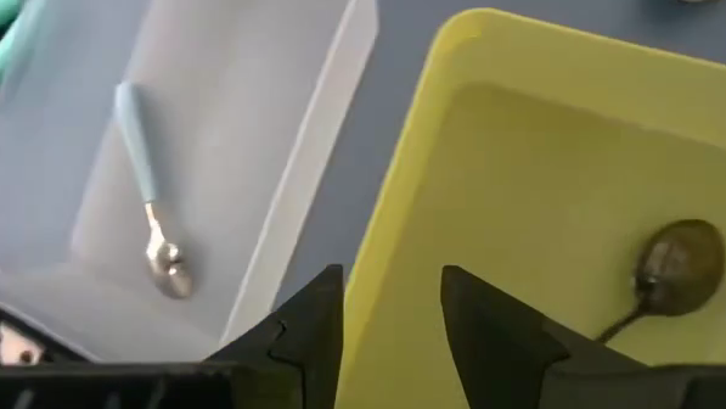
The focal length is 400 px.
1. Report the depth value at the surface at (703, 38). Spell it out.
Twenty-one centimetres.
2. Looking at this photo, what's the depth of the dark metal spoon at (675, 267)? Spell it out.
Twenty centimetres.
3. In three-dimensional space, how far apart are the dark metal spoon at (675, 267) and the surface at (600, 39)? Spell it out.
Twelve centimetres.
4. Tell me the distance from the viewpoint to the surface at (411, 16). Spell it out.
Twenty-four centimetres.
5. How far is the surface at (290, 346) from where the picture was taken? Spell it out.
Six centimetres.
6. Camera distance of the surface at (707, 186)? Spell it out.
Twenty-one centimetres.
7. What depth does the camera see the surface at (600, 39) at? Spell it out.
Sixteen centimetres.
